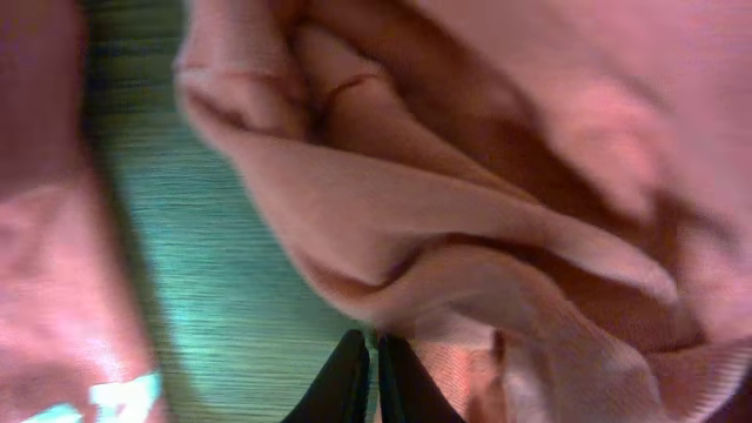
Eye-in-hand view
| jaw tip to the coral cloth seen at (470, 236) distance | 1.5 inches. |
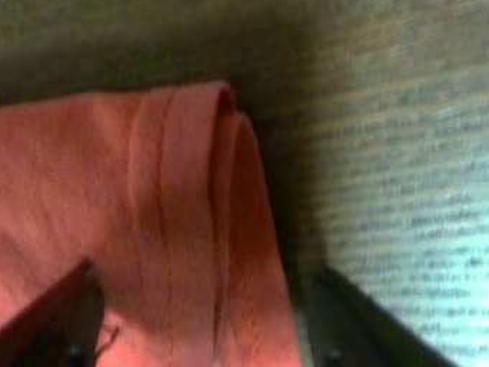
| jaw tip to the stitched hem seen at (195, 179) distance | 1.0 inches. |
